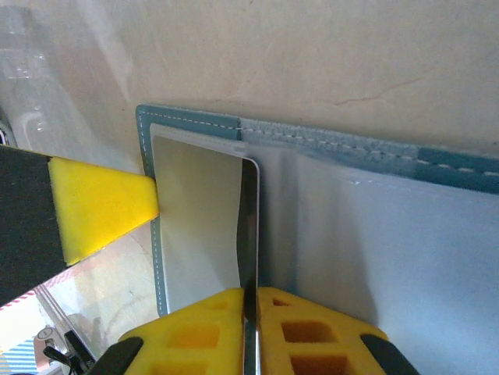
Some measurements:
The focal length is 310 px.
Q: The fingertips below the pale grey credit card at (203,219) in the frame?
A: Yes.
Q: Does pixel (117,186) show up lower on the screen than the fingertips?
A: No.
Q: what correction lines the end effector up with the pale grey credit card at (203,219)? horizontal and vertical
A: Lining up the fingers on the pale grey credit card at (203,219) means moving them 1.7 centimetres to the left and 1.5 centimetres up.
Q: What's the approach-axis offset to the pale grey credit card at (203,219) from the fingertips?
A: The axial distance from the jaws to the pale grey credit card at (203,219) is 2.5 centimetres.
